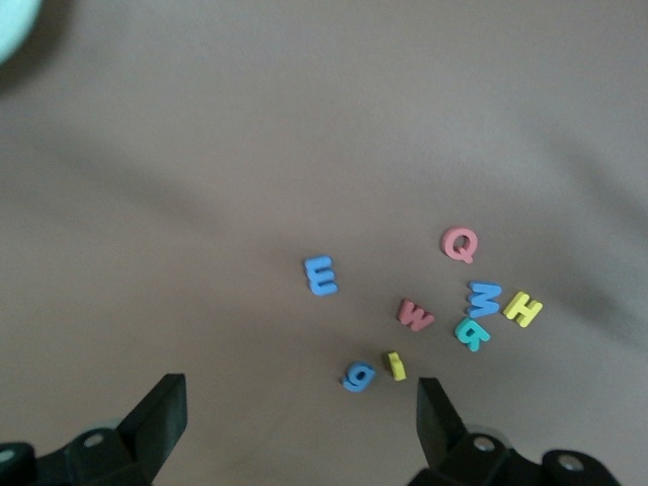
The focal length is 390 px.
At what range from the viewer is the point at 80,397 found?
0.384 meters

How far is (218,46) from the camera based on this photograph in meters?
0.304

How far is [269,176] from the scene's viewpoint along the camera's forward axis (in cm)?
34.1

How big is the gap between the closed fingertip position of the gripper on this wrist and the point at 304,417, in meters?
0.290

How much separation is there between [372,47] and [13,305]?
1.260ft

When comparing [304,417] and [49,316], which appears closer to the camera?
[49,316]

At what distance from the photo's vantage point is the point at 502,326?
423 millimetres

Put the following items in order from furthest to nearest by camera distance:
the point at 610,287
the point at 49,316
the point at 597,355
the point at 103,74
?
the point at 597,355 > the point at 610,287 > the point at 49,316 > the point at 103,74

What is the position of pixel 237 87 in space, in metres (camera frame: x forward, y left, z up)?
(0.315, 0.072, 0.129)

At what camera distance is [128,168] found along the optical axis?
0.324m

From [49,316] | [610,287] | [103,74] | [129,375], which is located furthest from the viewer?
[610,287]

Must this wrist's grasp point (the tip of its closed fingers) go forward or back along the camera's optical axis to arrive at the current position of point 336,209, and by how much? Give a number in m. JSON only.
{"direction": "forward", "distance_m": 0.194}

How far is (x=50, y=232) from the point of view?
0.332 meters

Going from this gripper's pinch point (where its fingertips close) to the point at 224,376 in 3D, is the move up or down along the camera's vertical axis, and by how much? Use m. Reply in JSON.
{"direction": "down", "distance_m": 0.069}

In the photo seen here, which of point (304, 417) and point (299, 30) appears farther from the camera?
point (304, 417)

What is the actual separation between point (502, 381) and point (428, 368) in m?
0.095

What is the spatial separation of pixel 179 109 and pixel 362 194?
0.556 ft

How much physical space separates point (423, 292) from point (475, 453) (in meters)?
0.303

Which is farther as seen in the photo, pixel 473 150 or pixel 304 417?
pixel 304 417

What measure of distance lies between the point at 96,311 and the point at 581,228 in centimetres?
48.0

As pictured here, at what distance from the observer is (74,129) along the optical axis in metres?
0.309

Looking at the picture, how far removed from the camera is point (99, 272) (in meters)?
0.348

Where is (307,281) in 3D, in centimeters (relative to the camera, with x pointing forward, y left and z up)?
(37.7, 1.9, -3.3)

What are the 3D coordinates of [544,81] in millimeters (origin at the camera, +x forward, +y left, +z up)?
(346, -193, 147)

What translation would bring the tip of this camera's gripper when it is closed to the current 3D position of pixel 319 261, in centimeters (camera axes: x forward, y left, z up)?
(20.2, -0.3, 4.9)

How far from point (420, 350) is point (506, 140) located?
227 mm

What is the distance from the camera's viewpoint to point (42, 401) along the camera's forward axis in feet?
1.248
